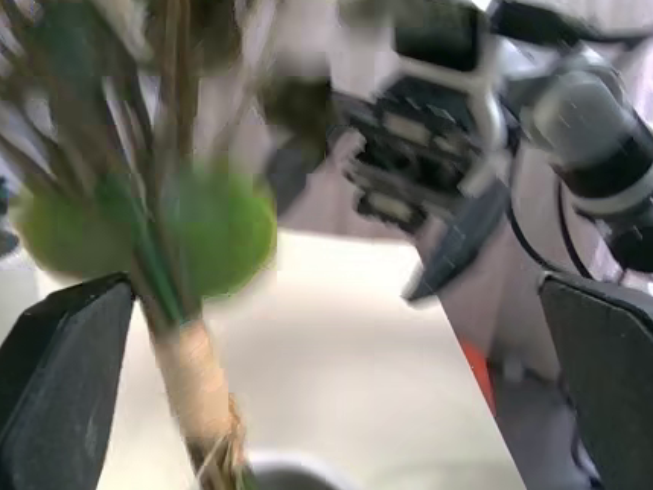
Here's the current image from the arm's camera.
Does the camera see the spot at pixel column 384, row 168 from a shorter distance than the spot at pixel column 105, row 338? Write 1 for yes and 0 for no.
0

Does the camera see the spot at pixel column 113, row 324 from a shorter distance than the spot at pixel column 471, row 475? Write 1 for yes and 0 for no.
1

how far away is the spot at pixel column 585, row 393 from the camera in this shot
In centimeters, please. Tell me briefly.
About 9.3 cm.

